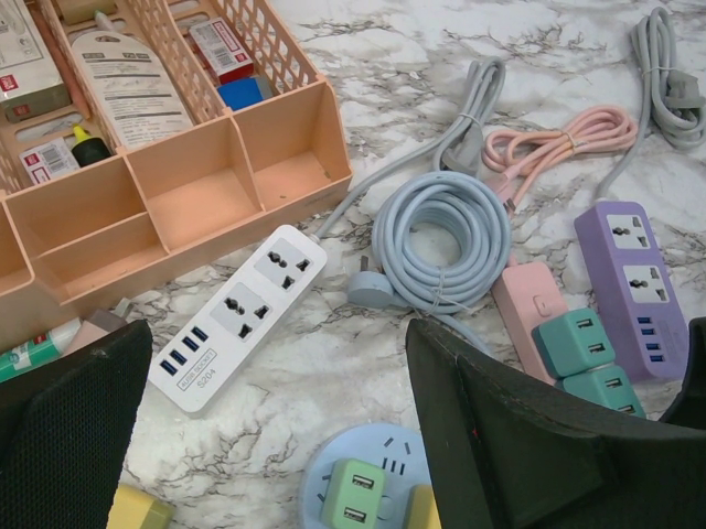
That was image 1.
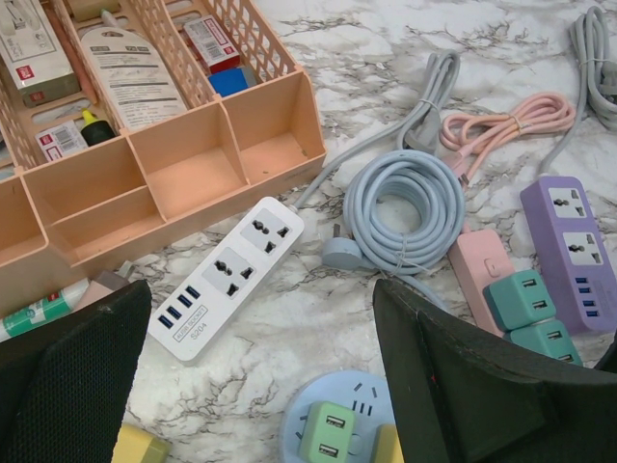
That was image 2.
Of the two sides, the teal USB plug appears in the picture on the right.
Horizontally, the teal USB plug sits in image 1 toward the right.
